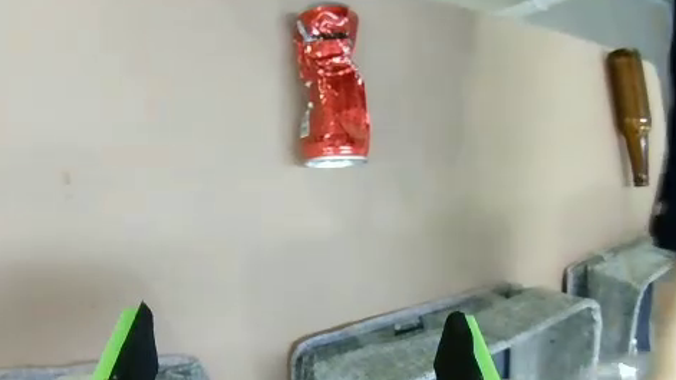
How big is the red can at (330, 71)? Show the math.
Physical span ≈ 12.9 cm
Opposite edges: (326, 4), (337, 166)
Span in the image = √((337 − 326)² + (166 − 4)²) = 162 px
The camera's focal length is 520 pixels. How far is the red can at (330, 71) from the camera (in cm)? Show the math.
Depth = focal length × physical span / span in the image = 520 × 12.9 / 162 = 41.4 cm
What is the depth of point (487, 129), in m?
0.507
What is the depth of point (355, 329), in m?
0.433
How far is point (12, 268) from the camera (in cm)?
33.7
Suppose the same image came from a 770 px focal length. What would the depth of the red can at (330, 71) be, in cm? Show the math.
Depth = focal length × physical span / span in the image = 770 × 12.9 / 162 = 61.3 cm
